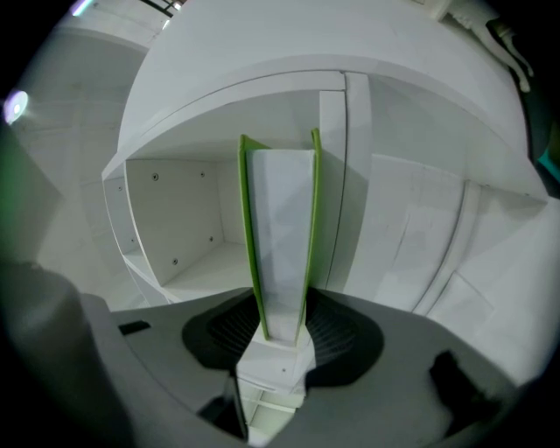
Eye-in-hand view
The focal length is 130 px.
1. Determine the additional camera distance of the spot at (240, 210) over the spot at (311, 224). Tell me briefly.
The spot at (240, 210) sits 31.3 centimeters further back.
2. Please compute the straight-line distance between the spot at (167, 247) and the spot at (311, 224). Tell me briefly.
Roughly 32.3 centimeters in a straight line.
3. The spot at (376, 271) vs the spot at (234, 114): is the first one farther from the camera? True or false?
true
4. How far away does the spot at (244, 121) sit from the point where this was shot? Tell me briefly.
Somewhere near 10.3 centimeters.
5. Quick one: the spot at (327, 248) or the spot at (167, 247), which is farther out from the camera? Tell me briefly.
The spot at (167, 247) is farther.
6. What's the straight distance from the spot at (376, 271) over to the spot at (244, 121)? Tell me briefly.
That's roughly 46.5 centimeters.
